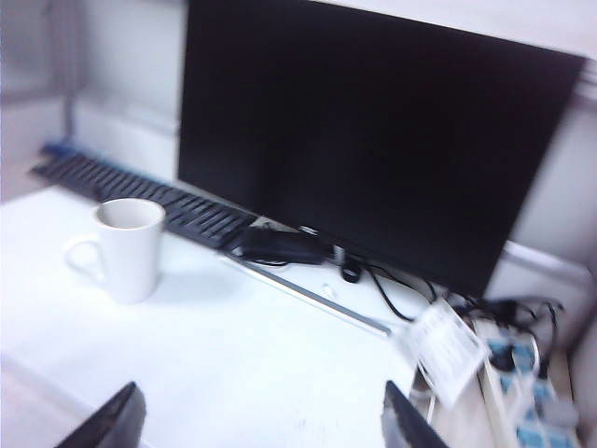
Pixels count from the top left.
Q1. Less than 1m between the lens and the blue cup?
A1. The camera can't see the blue cup from here.

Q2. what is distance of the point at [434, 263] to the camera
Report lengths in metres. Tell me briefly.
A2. The estimated depth of the point at [434, 263] from the camera is 0.592m.

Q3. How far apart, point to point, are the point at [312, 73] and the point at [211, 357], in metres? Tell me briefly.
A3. The point at [312, 73] and the point at [211, 357] are 0.390m apart.

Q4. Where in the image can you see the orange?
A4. I can't see the orange here.

